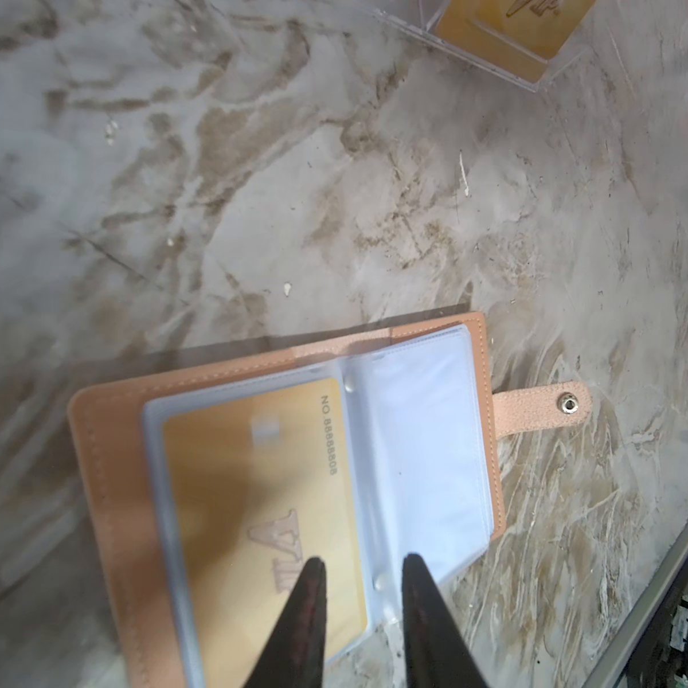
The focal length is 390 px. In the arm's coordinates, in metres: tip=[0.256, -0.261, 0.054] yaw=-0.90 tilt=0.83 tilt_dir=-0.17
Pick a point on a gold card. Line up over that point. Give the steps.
Gold card: pixel (258, 452)
Where the gripper would land: (301, 536)
Error right in the image ~ -0.014 m
Error up in the image ~ 0.025 m
Image right, in the arm's axes = (cos(yaw), sin(yaw)) = (cos(-0.90), sin(-0.90)) = (0.622, -0.783)
Image up, in the arm's axes = (-sin(yaw), cos(yaw)) = (0.783, 0.622)
Move = error right * image right + error up * image up = -0.014 * (0.622, -0.783) + 0.025 * (0.783, 0.622) = (0.011, 0.027) m
New position = tip + move = (0.256, -0.261) + (0.011, 0.027) = (0.267, -0.234) m
Distance to move = sqrt(0.011**2 + 0.027**2) = 0.029 m
Lined up to begin with (within 0.02 m)? 0.029 >= 0.02, so no
